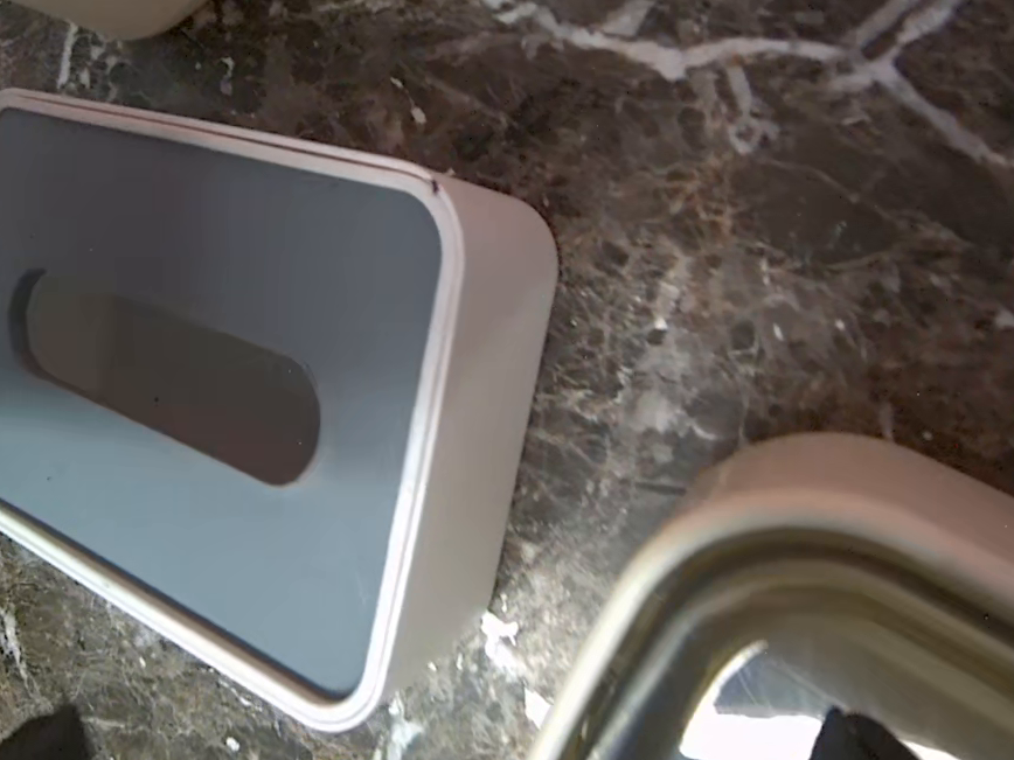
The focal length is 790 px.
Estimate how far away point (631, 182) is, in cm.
20.7
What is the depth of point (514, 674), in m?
0.223
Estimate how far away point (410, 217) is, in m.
0.170
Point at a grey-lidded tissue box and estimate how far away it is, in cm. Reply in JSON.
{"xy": [244, 340], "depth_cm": 19.4}
